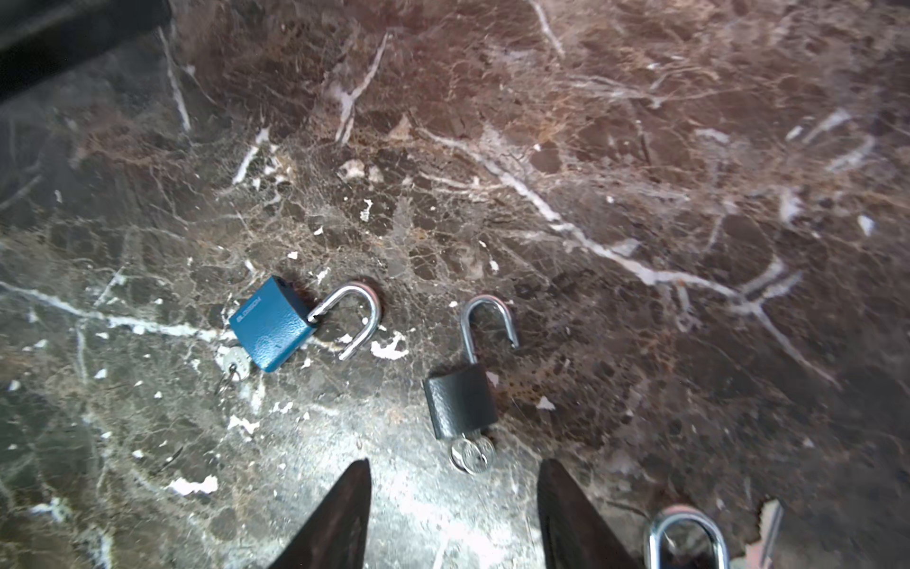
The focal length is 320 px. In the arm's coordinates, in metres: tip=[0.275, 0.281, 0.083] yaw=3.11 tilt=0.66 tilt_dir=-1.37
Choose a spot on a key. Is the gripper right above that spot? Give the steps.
Key: at (472, 455)
Spot straight below the gripper: (469, 431)
Gap right in the image ≈ -0.001 m
Gap up in the image ≈ -0.014 m
Image right, in the arm's axes = (cos(yaw), sin(yaw)) = (cos(3.11), sin(3.11)) = (-1.000, 0.032)
Image up, in the arm's axes = (-sin(yaw), cos(yaw)) = (-0.032, -1.000)
Move = gap right · image right + gap up · image up = -0.001 · (-1.000, 0.032) + (-0.014) · (-0.032, -1.000) = (0.001, 0.014) m
Target = tip + move = (0.275, 0.281) + (0.001, 0.014) = (0.276, 0.295) m
Length of the move = √(0.001² + 0.014²) = 0.014 m
Lined up (within 0.02 m)? 0.014 < 0.02, so yes
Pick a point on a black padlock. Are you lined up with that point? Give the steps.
Black padlock: at (460, 401)
Spot straight below the gripper: (469, 431)
Gap right in the image ≈ -0.004 m
Gap up in the image ≈ 0.013 m
Image right, in the arm's axes = (cos(yaw), sin(yaw)) = (cos(3.11), sin(3.11)) = (-1.000, 0.032)
Image up, in the arm's axes = (-sin(yaw), cos(yaw)) = (-0.032, -1.000)
Move = gap right · image right + gap up · image up = -0.004 · (-1.000, 0.032) + 0.013 · (-0.032, -1.000) = (0.004, -0.013) m
Target = tip + move = (0.275, 0.281) + (0.004, -0.013) = (0.279, 0.268) m
Length of the move = √(0.004² + (-0.013)²) = 0.014 m
Lined up (within 0.02 m)? 0.014 < 0.02, so yes
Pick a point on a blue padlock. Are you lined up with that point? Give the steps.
Blue padlock: at (273, 323)
Spot straight below the gripper: (469, 431)
Gap right in the image ≈ -0.105 m
Gap up in the image ≈ 0.049 m
Image right, in the arm's axes = (cos(yaw), sin(yaw)) = (cos(3.11), sin(3.11)) = (-1.000, 0.032)
Image up, in the arm's axes = (-sin(yaw), cos(yaw)) = (-0.032, -1.000)
Move = gap right · image right + gap up · image up = -0.105 · (-1.000, 0.032) + 0.049 · (-0.032, -1.000) = (0.103, -0.052) m
Target = tip + move = (0.275, 0.281) + (0.103, -0.052) = (0.378, 0.229) m
Length of the move = √(0.103² + (-0.052)²) = 0.115 m
Lined up (within 0.02 m)? 0.115 ≥ 0.02, so no
